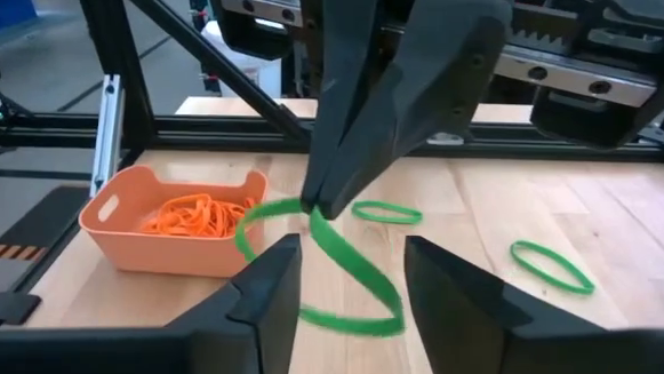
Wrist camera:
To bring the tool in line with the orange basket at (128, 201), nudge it left.
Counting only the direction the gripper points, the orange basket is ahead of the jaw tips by 0.245 m.
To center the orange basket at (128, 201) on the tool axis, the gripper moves 0.202 m to the left and 0.088 m down.
